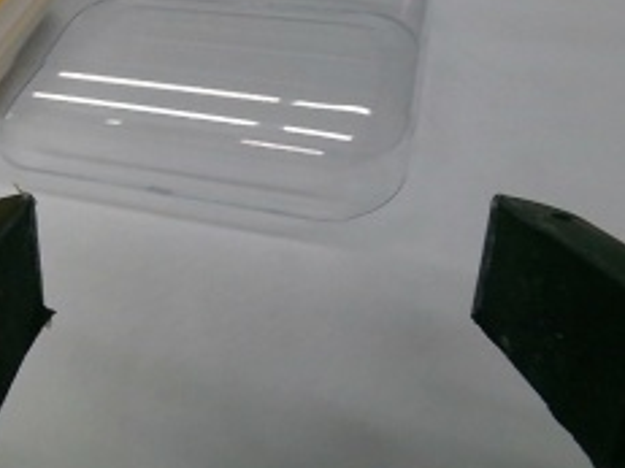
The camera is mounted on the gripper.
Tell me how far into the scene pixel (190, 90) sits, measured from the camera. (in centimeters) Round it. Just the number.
19
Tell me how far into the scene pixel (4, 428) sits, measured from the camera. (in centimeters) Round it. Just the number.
12
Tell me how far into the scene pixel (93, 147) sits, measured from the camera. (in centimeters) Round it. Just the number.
17
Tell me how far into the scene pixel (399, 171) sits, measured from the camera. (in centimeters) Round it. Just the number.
17
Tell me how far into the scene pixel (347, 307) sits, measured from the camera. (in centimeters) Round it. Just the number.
15
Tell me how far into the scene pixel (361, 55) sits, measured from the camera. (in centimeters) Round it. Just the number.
20
